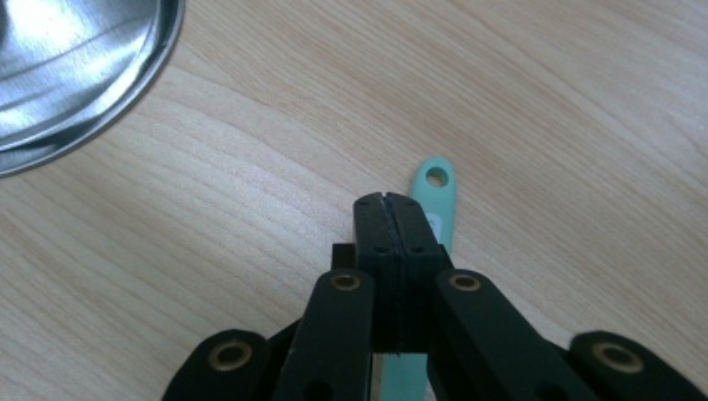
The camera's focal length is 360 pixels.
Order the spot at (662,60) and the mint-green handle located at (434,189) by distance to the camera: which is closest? the mint-green handle located at (434,189)
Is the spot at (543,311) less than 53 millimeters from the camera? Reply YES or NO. NO
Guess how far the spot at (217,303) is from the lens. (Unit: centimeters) approximately 11.8 centimeters
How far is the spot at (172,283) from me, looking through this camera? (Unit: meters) approximately 0.119 meters
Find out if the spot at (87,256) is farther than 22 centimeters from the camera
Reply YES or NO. NO
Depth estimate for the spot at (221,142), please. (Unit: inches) approximately 5.3 inches
